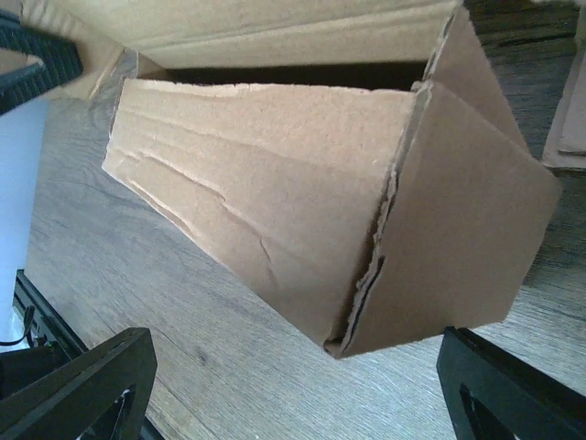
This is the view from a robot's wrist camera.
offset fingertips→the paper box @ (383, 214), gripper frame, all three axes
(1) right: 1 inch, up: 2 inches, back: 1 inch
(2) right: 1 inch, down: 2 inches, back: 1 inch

1

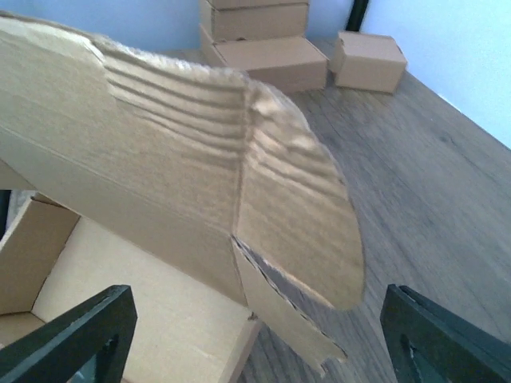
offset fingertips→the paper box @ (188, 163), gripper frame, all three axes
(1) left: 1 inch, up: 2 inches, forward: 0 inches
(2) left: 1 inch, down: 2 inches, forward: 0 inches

1

